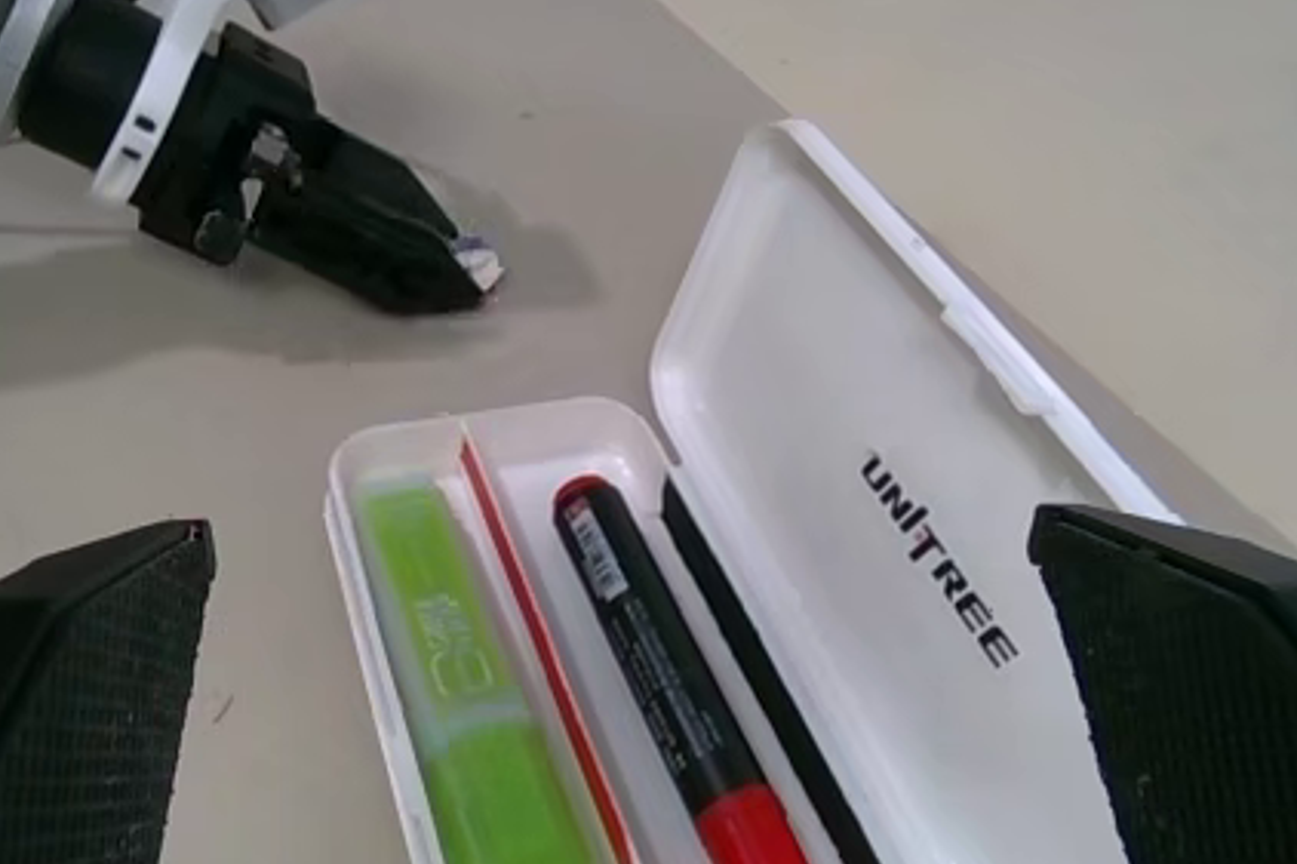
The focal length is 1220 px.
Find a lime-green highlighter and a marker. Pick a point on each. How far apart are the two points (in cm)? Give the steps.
Lime-green highlighter: pixel (508, 834), depth ≈ 23.7 cm
Marker: pixel (754, 850), depth ≈ 23.4 cm
Offset in the image plane ≈ 4.8 cm
Depth offset = 23.7 - 23.4 = 0.3 cm
Distance = √(offset in the image plane² + depth offset²) = √(4.8² + 0.3²) = 4.8 cm
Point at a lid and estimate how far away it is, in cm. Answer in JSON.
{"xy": [871, 441], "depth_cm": 25.6}
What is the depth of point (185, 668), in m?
0.095
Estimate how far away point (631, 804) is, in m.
0.258
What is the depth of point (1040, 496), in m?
0.212
